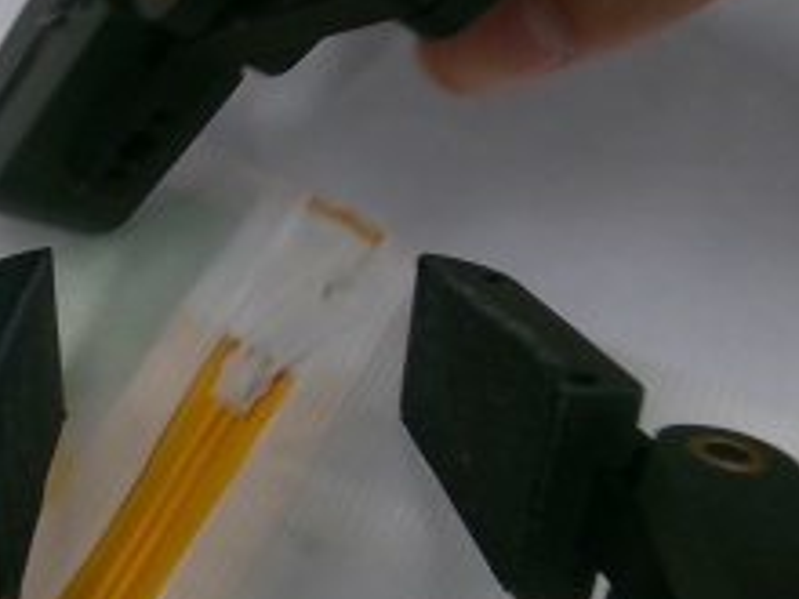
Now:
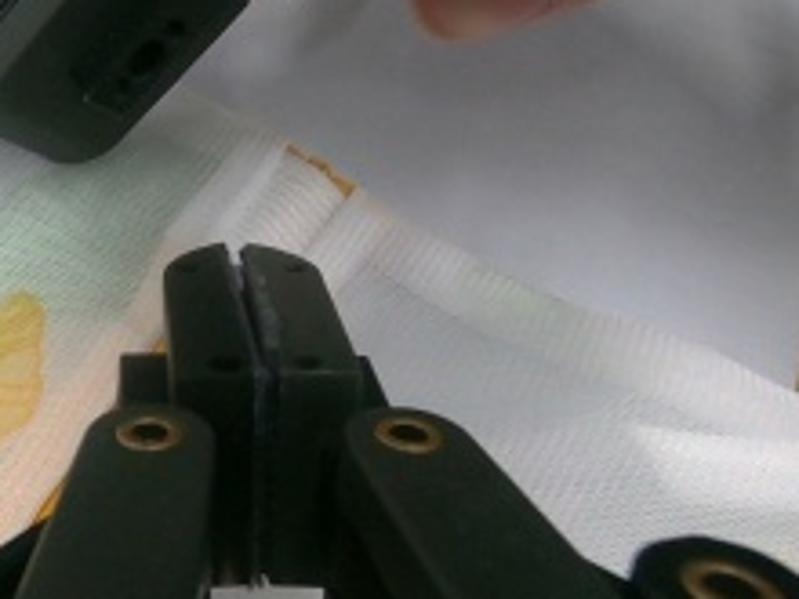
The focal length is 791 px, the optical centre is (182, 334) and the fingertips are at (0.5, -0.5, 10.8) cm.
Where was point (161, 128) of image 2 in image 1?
[188, 187]
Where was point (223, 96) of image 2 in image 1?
[248, 151]
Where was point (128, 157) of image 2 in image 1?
[151, 223]
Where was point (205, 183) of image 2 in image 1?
[227, 245]
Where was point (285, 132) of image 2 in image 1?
[309, 186]
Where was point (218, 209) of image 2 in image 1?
[238, 272]
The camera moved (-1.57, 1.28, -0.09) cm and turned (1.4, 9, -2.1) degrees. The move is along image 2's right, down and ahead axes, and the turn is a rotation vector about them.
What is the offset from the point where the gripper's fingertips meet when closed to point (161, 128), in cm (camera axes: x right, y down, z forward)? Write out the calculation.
In image 1: (188, 187)
Lens distortion: small
Corrected for the turn = (188, 187) rotated by (-1.4, -9, 2.1) degrees = (68, 204)
Shift in x = 68 - 161 = -93 px
Pixels from centre = 68 - 182 = -114 px
Depth = (focal length * move right - pixels from centre * move ahead) / shift = (791 * (-1.57) - (-114) * (-0.09)) / (-93) = (-1241.87 - 10.26) / (-93) = -1252.13 / (-93) = 13.5 cm
Right of the camera = (x - centre x) * depth / focal length = (161 - 182) * 13.5 / 791 = -0.4 cm
Down from the camera = (y - centre y) * depth / focal length = (128 - 334) * 13.5 / 791 = -3.5 cm
Offset = (right, down, depth) - fingertips = (-0.4, -3.5, 13.5) - (0.5, -0.5, 10.8) = (-0.9, -3.0, 2.7) cm
Between the fingers? no
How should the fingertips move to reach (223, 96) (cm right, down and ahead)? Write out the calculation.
In image 1: (248, 151)
Lens distortion: small
Corrected for the turn = (248, 151) rotated by (-1.4, -9, 2.1) degrees = (130, 172)
Shift in x = 130 - 223 = -93 px
Pixels from centre = 130 - 182 = -52 px
Depth = (focal length * move right - pixels from centre * move ahead) / shift = (791 * (-1.57) - (-52) * (-0.09)) / (-93) = (-1241.87 - 4.68) / (-93) = -1246.55 / (-93) = 13.4 cm
Right of the camera = (x - centre x) * depth / focal length = (223 - 182) * 13.4 / 791 = 0.7 cm
Down from the camera = (y - centre y) * depth / focal length = (96 - 334) * 13.4 / 791 = -4.0 cm
Offset = (right, down, depth) - fingertips = (0.7, -4.0, 13.4) - (0.5, -0.5, 10.8) = (0.2, -3.5, 2.6) cm
Between the fingers? no
